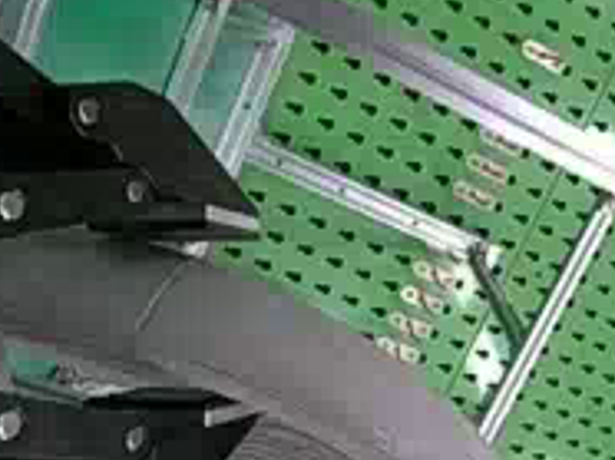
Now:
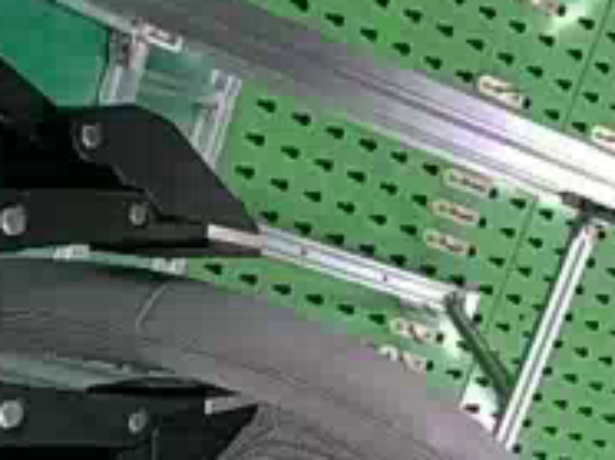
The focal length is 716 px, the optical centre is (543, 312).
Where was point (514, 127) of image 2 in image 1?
[557, 130]
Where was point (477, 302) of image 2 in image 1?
[498, 255]
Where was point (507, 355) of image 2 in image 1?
[521, 308]
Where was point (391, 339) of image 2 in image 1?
[414, 280]
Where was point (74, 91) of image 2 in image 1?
[165, 31]
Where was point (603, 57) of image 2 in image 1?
out of view
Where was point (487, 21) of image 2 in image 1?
out of view
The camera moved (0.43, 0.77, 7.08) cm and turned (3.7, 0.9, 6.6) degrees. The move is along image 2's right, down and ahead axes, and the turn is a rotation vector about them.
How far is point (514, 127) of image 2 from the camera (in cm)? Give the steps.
Same point in image 1: (557, 130)
Lens distortion: small
With the camera's turn undone = (557, 130) rotated by (-3.7, -0.9, -6.6) degrees = (528, 179)
Shift in y = 179 - 127 = 52 px
Pixels from centre = 179 - 312 = -133 px
Depth = (focal length × move down - pixels from centre × move ahead) / shift = (716 × 0.77 - (-133) × 7.08) / 52 = (551.32 - (-941.64)) / 52 = 1492.96 / 52 = 28.7 cm
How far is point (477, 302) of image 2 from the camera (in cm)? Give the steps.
Same point in image 1: (498, 255)
Lens distortion: small
With the camera's turn undone = (498, 255) rotated by (-3.7, -0.9, -6.6) degrees = (483, 307)
Shift in x = 483 - 477 = 6 px, too small to triangulate
Depth by eye ≈ 117.2 cm
